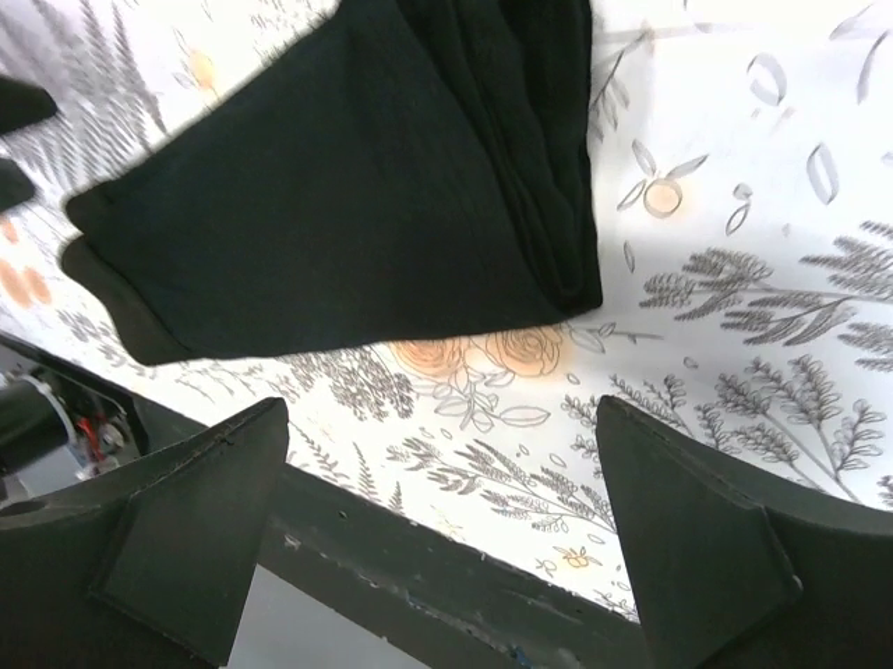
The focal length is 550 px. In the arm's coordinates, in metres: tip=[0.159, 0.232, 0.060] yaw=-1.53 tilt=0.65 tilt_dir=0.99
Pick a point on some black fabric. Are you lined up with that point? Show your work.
Black fabric: pixel (388, 187)
Going straight down, the gripper lands at: (519, 337)
Offset right in the picture ≈ -0.039 m
Offset up in the picture ≈ 0.049 m
Picture right, in the arm's axes = (cos(yaw), sin(yaw)) = (cos(-1.53), sin(-1.53)) = (0.041, -0.999)
Picture up, in the arm's axes = (-sin(yaw), cos(yaw)) = (0.999, 0.041)
Move = offset right · picture right + offset up · picture up = -0.039 · (0.041, -0.999) + 0.049 · (0.999, 0.041) = (0.047, 0.041) m
New position = tip + move = (0.159, 0.232) + (0.047, 0.041) = (0.206, 0.273) m
Distance to move = √(0.047² + 0.041²) = 0.062 m
Lined up (within 0.02 m)? 0.062 ≥ 0.02, so no
